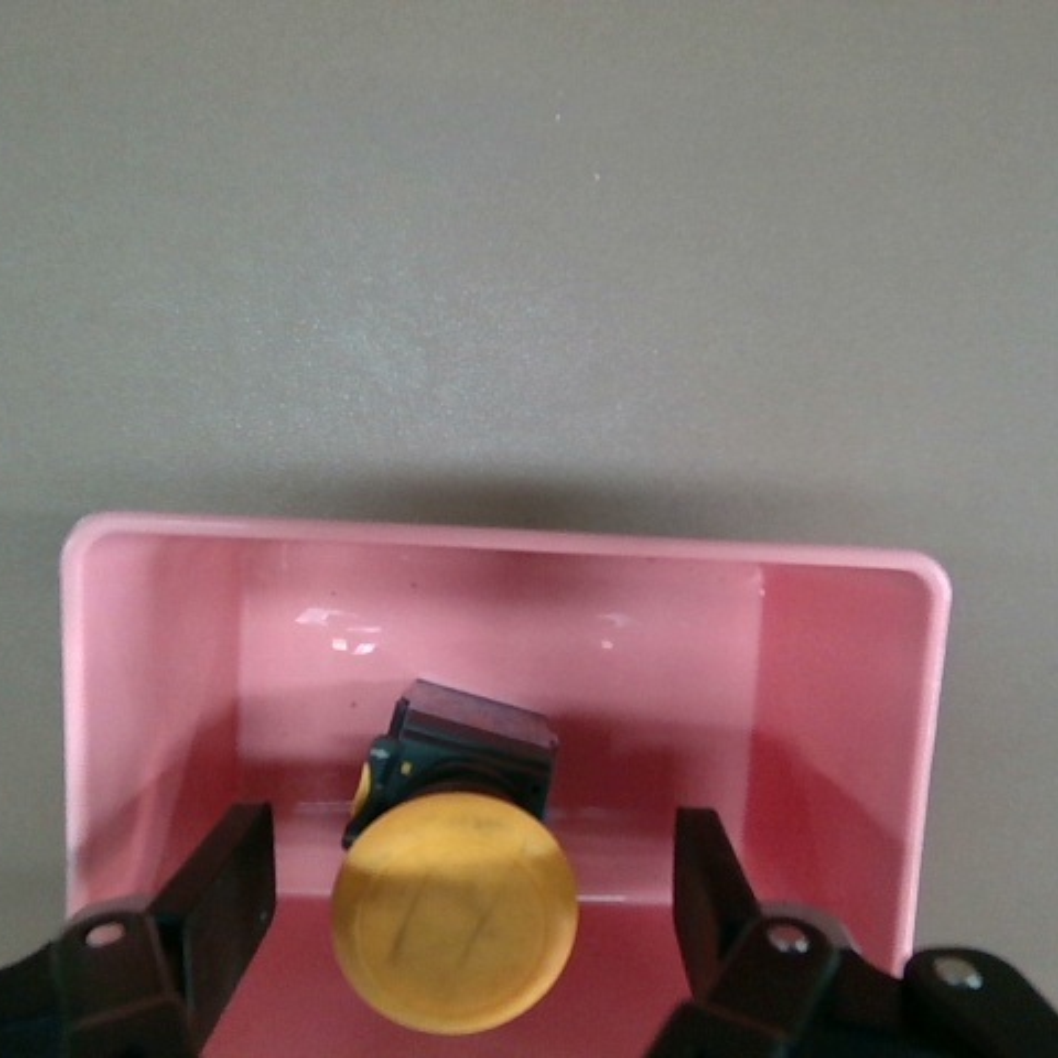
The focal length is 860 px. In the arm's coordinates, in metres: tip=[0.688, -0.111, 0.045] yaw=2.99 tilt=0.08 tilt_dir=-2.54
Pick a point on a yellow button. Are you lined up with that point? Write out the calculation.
Yellow button: at (455, 909)
Spot straight below the gripper: (480, 842)
Error right in the picture ≈ -0.004 m
Error up in the picture ≈ 0.004 m
Picture right, in the arm's axes = (cos(yaw), sin(yaw)) = (cos(2.99), sin(2.99)) = (-0.989, 0.151)
Picture up, in the arm's axes = (-sin(yaw), cos(yaw)) = (-0.151, -0.989)
Move = error right × picture right + error up × picture up = -0.004 × (-0.989, 0.151) + 0.004 × (-0.151, -0.989) = (0.003, -0.005) m
Goal = tip + move = (0.688, -0.111) + (0.003, -0.005) = (0.691, -0.116) m
Distance to move = √(0.003² + (-0.005)²) = 0.006 m
Lined up (within 0.02 m)? 0.006 < 0.02, so yes
